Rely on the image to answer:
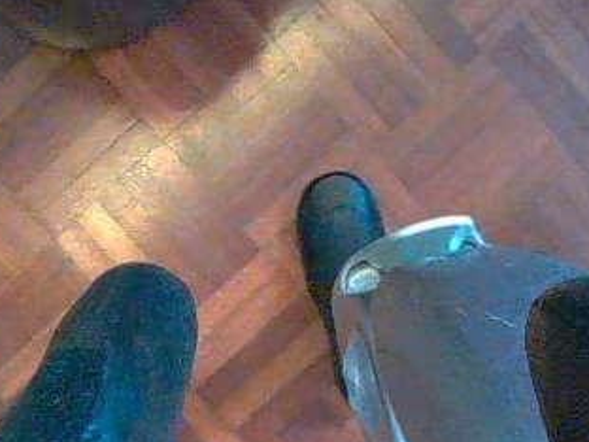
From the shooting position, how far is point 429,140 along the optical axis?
0.635m

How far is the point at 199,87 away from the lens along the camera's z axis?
2.082ft

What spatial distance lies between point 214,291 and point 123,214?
9.9 cm

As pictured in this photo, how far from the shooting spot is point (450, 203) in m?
0.636

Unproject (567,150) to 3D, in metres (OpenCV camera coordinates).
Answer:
(0.228, -0.059, 0.636)

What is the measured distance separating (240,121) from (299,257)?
0.123m

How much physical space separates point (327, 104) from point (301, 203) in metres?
0.084

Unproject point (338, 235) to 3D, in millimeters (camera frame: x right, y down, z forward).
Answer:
(33, 12, 590)

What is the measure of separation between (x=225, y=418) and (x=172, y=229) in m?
0.166

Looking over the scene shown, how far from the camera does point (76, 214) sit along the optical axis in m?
0.635

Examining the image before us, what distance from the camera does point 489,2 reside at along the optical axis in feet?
2.077

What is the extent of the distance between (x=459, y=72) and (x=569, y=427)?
57.1cm

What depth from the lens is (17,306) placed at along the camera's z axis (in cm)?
63.3

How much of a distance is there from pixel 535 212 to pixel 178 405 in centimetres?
58.9

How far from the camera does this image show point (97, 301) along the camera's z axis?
86 mm

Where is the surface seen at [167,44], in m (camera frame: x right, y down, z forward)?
(-0.105, -0.144, 0.632)

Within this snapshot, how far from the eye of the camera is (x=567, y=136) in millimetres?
635

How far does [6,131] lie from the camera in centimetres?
63.5
